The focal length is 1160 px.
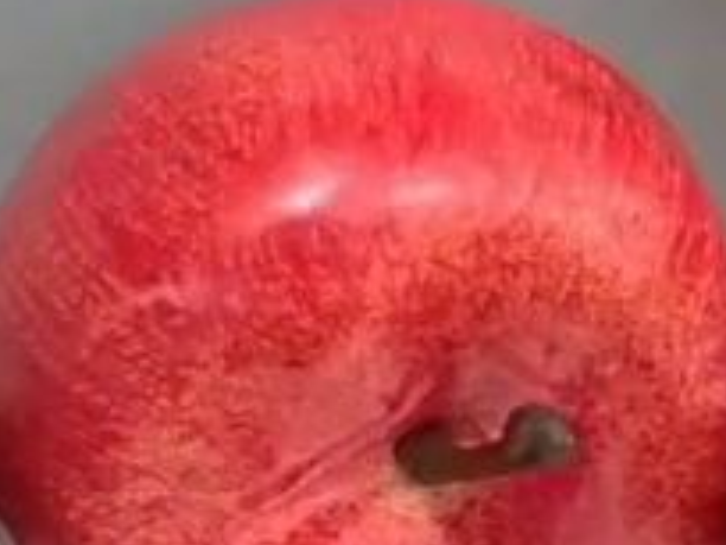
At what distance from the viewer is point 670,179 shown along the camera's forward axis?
0.097 meters

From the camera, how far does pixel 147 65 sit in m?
0.096

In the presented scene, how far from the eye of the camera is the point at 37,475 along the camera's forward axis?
3.57 inches

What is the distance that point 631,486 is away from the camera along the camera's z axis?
0.317 feet

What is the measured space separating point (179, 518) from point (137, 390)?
11 mm

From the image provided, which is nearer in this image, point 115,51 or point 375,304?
point 375,304

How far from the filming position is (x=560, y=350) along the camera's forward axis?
0.092 meters

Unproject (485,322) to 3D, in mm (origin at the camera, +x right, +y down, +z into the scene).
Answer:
(9, 4, 90)

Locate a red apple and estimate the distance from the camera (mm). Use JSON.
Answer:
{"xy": [354, 365], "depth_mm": 89}

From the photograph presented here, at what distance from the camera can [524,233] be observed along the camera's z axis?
9.0 cm

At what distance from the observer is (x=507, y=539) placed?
9.6 centimetres

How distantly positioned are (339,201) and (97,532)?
32mm

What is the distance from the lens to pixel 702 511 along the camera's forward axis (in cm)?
9.9

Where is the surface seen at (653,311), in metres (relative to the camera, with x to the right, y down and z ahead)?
(0.023, 0.003, 0.093)

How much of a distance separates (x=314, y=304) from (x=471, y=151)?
0.017 meters

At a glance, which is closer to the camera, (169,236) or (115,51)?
(169,236)

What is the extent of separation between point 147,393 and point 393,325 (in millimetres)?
19
